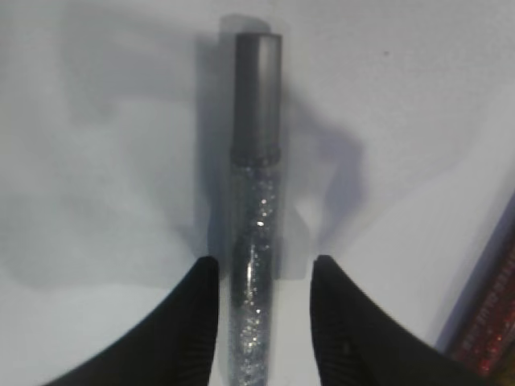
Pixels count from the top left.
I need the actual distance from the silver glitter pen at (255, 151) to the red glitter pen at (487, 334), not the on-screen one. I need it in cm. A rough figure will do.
11 cm

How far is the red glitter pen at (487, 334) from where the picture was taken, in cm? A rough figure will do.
14 cm

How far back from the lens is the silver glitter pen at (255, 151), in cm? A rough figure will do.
10 cm

